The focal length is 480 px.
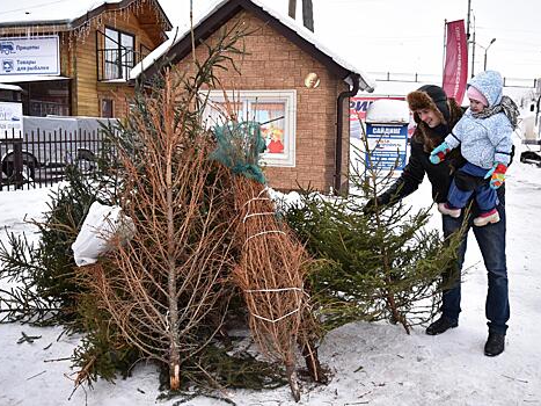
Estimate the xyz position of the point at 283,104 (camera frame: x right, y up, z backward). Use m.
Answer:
(0.27, 2.08, -10.11)

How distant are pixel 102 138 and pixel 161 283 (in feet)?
4.57

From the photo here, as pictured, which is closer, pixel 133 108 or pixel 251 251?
pixel 251 251

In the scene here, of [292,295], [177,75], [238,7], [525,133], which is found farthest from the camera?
[525,133]

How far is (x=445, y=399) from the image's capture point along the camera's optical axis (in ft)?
8.97

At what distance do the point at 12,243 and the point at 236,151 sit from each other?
213cm

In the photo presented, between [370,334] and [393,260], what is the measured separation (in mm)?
683

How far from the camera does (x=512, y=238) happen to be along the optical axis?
7125 millimetres

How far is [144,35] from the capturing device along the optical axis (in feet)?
79.8

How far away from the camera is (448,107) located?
3528 mm

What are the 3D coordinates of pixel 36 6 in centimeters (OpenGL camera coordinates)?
(-973, 818, -2032)

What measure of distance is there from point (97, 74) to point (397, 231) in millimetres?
20371

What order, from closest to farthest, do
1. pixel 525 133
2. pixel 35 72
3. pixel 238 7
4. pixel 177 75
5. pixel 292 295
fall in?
pixel 292 295 → pixel 177 75 → pixel 238 7 → pixel 35 72 → pixel 525 133

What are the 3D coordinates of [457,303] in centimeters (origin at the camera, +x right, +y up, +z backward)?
(144, -77, -363)

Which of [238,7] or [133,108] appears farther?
[238,7]

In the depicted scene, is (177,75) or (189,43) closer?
(177,75)

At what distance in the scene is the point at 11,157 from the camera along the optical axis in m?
13.6

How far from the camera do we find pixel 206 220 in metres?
2.95

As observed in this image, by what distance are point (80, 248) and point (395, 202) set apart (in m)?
2.13

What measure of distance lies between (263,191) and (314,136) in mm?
7091

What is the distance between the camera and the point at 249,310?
2.73m

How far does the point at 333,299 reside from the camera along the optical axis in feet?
10.1

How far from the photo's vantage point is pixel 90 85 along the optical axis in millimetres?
20638
